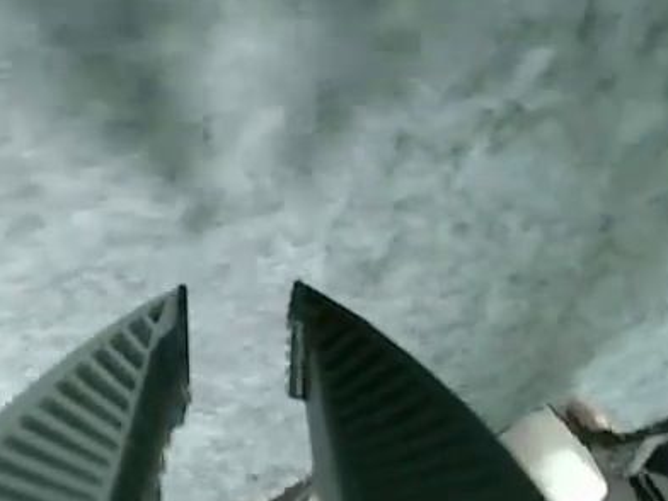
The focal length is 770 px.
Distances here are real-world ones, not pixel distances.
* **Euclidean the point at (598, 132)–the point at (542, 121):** 1.4 cm
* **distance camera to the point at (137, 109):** 12.0 cm
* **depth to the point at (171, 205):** 13.7 cm
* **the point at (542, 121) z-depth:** 14.7 cm
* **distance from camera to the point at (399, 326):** 18.6 cm
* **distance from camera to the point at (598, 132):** 15.4 cm
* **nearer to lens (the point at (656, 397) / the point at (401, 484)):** The point at (401, 484)
